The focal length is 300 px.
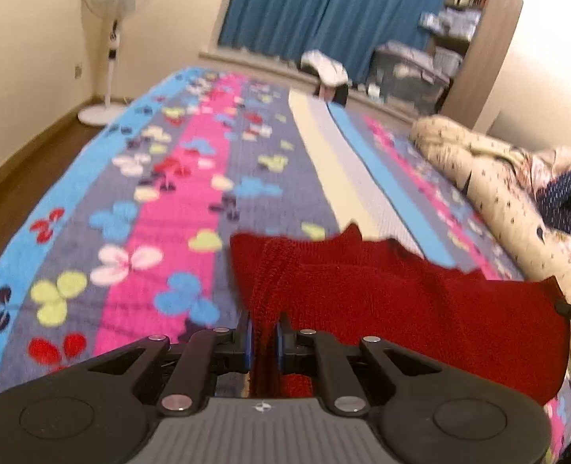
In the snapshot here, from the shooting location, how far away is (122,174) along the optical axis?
16.18 inches

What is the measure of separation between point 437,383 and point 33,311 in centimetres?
31.3

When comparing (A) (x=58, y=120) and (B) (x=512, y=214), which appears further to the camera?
(A) (x=58, y=120)

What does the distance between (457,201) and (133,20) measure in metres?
2.077

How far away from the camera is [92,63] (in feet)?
4.616

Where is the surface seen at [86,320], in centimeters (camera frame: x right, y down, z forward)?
(-18.4, 8.0, 21.9)

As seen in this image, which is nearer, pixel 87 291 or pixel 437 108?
pixel 87 291

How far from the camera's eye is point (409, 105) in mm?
2092

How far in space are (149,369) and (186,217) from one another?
1.105 ft

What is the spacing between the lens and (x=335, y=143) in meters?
0.901

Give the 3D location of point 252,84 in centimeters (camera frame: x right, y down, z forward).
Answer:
(-14.3, -69.3, 125.4)

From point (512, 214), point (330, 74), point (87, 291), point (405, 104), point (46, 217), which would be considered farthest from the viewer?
point (405, 104)

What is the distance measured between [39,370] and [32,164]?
144.7 cm

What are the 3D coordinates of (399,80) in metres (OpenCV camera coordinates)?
(0.902, -1.181, 1.957)

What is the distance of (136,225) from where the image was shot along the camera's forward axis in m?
0.338

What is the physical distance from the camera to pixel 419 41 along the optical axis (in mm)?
2239

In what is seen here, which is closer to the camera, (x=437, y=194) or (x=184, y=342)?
(x=184, y=342)

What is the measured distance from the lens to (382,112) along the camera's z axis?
2026 millimetres

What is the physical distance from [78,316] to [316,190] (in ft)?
1.551

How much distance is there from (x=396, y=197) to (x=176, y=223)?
1.862ft

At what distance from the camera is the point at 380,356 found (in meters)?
0.081

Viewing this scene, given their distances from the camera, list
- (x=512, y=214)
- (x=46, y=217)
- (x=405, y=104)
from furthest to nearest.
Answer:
(x=405, y=104)
(x=512, y=214)
(x=46, y=217)
